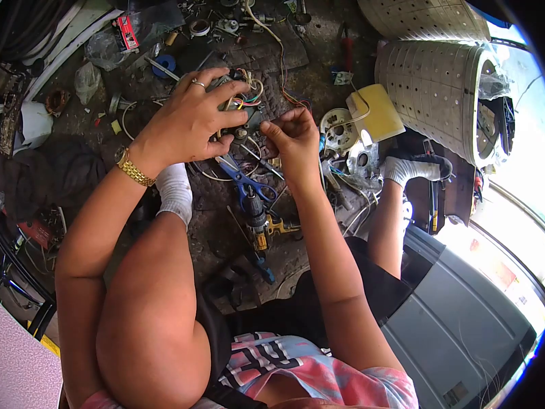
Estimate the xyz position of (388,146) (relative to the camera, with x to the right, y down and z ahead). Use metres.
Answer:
(0.399, -0.194, 0.620)

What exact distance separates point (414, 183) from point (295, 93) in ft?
1.88

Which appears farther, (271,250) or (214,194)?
(271,250)

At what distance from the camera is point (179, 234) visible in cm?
32.3

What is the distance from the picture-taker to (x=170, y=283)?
19.4 centimetres

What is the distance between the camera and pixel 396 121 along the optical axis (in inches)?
16.37

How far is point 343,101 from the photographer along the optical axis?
0.51 metres

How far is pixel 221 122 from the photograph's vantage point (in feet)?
0.75

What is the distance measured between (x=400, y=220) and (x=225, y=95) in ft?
1.69

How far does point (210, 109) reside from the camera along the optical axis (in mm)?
216

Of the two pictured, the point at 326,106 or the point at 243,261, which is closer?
the point at 326,106

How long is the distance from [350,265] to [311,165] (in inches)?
6.87

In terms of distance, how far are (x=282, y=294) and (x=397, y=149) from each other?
685 mm

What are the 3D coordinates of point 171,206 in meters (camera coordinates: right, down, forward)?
(-0.196, 0.005, 0.378)

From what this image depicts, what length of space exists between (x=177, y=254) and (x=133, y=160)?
5.51 inches

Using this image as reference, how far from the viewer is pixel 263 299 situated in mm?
744

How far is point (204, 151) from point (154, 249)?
0.463ft

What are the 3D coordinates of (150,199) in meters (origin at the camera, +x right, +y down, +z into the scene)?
(-0.296, -0.013, 0.451)

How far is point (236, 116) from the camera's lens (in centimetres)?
23.4

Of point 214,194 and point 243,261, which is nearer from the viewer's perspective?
point 214,194

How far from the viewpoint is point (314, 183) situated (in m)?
0.28
